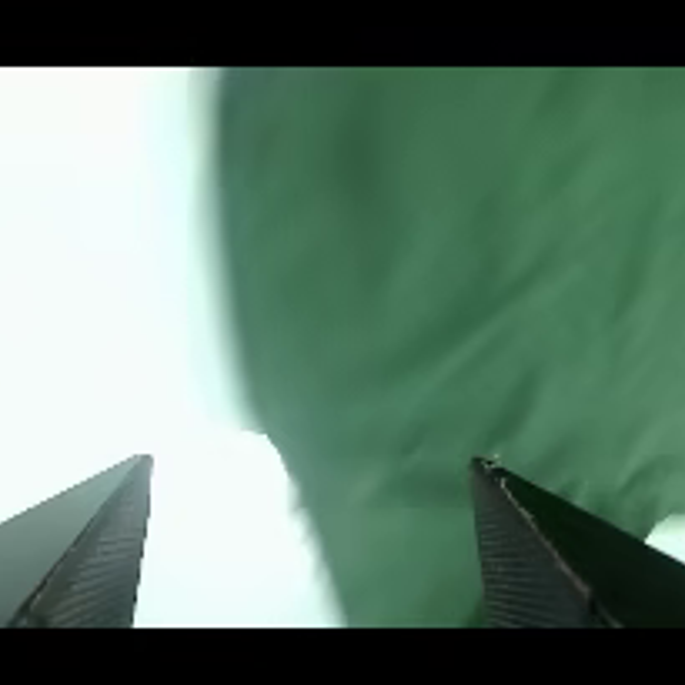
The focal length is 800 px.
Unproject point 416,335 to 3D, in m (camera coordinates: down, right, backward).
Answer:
(-0.002, 0.027, -0.292)

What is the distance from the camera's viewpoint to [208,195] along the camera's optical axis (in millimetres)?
231

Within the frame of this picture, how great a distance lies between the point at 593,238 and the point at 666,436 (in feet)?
0.453

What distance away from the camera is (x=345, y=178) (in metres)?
0.250

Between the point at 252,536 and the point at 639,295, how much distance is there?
0.613ft

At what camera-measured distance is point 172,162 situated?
22.1cm

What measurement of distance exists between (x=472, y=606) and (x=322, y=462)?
0.146 m

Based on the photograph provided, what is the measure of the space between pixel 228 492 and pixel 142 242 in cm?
10.2

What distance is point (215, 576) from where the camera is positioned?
30.3 cm

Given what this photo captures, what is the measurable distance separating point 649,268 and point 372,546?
0.162 meters

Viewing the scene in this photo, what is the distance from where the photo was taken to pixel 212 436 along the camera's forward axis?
27.0 centimetres

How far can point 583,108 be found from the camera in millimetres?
277

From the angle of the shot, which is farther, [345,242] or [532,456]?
[532,456]

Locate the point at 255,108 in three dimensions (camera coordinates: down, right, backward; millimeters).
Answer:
(-65, -24, -225)

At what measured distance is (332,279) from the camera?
0.868ft

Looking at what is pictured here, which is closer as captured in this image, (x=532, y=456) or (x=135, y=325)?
(x=135, y=325)

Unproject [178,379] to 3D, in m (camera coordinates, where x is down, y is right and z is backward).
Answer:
(0.012, -0.052, -0.254)

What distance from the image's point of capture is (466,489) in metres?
0.346

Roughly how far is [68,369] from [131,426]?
0.030 metres

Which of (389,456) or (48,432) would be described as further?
(389,456)

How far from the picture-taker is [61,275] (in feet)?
0.727
